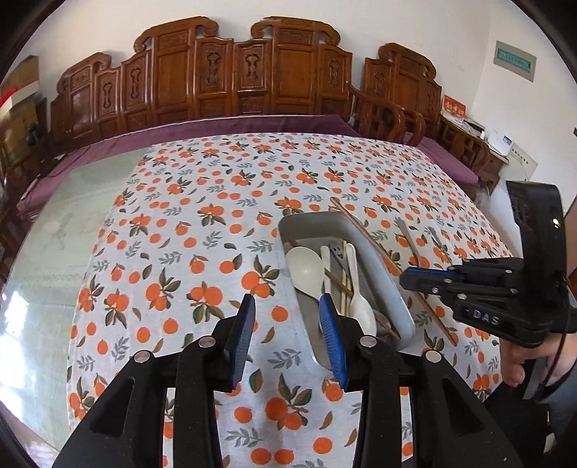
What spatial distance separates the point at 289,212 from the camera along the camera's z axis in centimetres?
38.7

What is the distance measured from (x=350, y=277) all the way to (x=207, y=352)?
0.256m

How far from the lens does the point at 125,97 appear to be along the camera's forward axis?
32.75 inches

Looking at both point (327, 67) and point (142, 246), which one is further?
point (327, 67)

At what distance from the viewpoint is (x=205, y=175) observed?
449mm

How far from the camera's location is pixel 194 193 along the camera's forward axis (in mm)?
405

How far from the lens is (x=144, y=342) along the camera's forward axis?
0.214 metres

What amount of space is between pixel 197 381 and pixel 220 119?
4.078 feet

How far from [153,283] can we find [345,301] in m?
0.266

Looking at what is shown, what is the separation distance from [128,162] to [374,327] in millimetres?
711

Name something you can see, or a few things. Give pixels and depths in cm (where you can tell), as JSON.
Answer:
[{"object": "white spoon", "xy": [307, 268], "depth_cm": 28.7}, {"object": "table", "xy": [83, 223]}, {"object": "brown chopstick", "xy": [364, 234]}, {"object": "grey metal tray", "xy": [386, 284], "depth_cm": 26.0}]

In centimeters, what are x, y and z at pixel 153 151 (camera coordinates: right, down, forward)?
(-40.2, -28.1, 53.1)

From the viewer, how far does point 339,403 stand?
0.195 m

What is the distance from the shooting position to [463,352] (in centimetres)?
22.9

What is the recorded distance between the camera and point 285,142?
590 millimetres

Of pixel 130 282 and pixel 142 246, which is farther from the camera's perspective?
pixel 142 246

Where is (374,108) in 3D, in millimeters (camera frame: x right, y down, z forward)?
(423, -667, 874)

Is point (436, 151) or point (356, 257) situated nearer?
point (356, 257)
